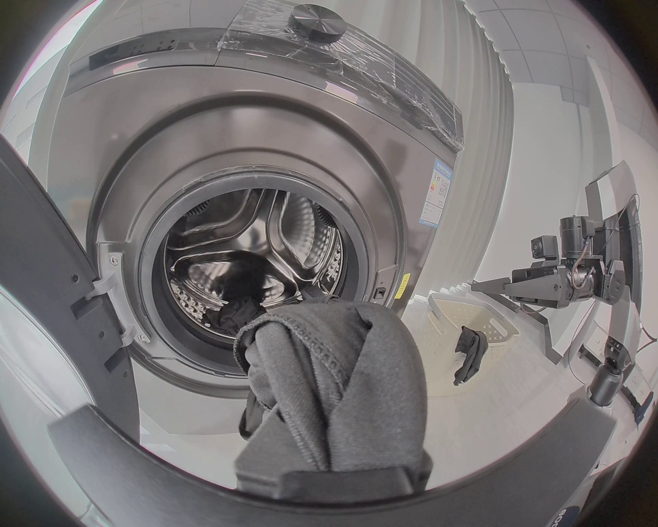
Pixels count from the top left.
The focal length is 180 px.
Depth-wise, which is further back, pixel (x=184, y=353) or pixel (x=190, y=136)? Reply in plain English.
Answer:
Pixel (x=184, y=353), by depth.
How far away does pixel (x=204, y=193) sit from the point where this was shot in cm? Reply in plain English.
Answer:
It's roughly 13.9 centimeters from the lens.
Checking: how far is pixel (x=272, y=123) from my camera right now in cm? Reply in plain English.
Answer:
13.9 centimeters, roughly.
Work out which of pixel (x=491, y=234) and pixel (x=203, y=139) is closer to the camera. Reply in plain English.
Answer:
It's pixel (x=203, y=139).
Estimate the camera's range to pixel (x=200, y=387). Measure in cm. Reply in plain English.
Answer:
Looks like 23.1 centimeters.
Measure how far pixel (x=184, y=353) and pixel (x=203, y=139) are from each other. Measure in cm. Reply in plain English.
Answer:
Close to 27.2 centimeters.
